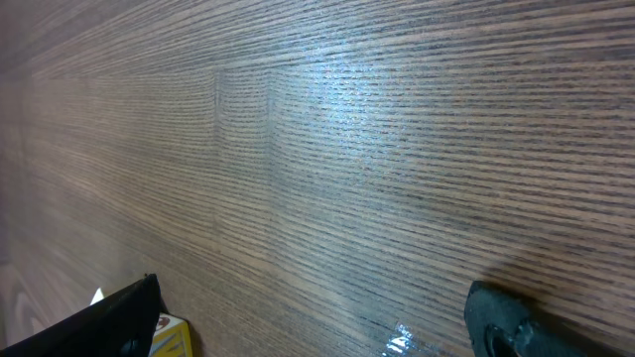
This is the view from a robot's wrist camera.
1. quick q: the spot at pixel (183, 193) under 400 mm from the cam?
yes
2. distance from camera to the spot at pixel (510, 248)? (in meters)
0.087
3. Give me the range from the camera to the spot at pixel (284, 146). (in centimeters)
12.6
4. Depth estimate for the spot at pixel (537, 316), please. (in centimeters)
8.6
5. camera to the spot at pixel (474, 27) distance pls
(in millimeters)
84
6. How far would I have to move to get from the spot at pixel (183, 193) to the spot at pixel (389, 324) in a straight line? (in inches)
4.7
